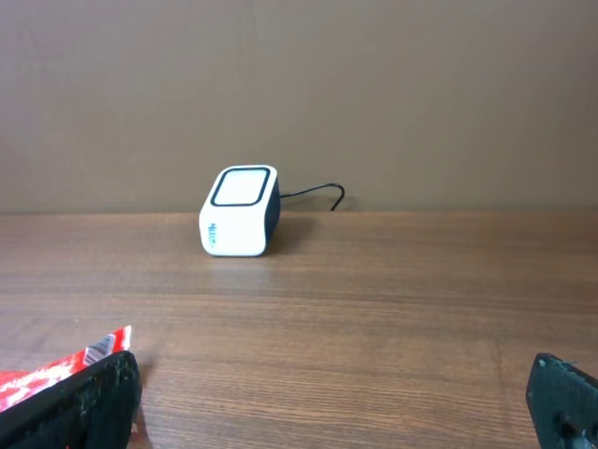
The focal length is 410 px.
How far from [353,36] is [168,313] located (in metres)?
0.420

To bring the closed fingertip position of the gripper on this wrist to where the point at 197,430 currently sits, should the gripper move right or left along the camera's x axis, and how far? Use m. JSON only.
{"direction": "left", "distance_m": 0.082}

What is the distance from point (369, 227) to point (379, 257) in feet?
0.274

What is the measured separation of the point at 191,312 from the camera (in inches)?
17.48

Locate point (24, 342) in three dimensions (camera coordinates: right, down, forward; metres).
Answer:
(-0.277, 0.120, 0.433)

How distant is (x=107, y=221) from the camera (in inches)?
28.16

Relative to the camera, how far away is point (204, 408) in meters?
0.324

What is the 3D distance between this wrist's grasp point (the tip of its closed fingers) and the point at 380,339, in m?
0.289

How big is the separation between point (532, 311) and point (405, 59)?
1.179 feet

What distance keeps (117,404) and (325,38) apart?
552 mm

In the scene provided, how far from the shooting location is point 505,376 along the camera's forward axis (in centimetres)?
30.8

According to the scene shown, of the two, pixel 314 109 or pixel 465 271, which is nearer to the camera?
pixel 465 271

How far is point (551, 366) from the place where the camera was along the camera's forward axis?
8.1 centimetres

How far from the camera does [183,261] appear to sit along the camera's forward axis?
550 millimetres

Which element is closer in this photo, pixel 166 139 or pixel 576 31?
pixel 576 31

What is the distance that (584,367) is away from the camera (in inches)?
11.98

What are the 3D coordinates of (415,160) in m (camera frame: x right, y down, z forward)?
(0.176, -0.096, 0.594)

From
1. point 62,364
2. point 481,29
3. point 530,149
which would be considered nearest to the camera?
point 62,364

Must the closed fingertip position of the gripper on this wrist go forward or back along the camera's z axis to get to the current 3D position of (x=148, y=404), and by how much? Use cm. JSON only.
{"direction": "forward", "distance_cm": 24.0}

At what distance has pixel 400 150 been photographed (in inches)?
23.32

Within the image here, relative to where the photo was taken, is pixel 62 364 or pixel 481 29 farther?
pixel 481 29

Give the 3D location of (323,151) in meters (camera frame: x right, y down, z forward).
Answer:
(0.039, -0.112, 0.622)

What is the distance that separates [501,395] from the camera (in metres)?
0.292

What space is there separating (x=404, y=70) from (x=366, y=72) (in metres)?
0.052

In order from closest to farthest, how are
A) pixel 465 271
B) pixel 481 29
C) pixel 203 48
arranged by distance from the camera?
pixel 465 271
pixel 481 29
pixel 203 48

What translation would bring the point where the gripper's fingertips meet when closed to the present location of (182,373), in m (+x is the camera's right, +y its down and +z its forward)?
(-0.109, 0.095, 0.267)

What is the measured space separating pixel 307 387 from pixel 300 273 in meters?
0.175
